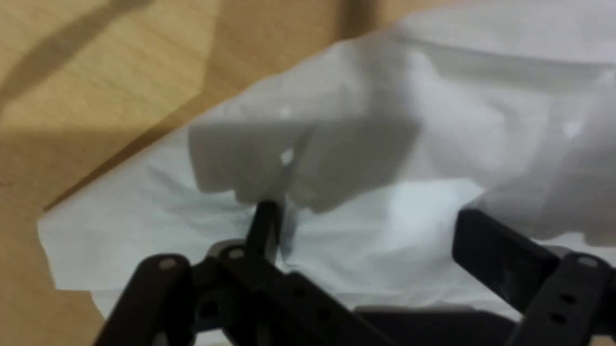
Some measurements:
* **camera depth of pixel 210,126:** 14.7 cm
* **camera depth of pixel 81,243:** 16.5 cm
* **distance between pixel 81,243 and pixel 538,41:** 18.9 cm
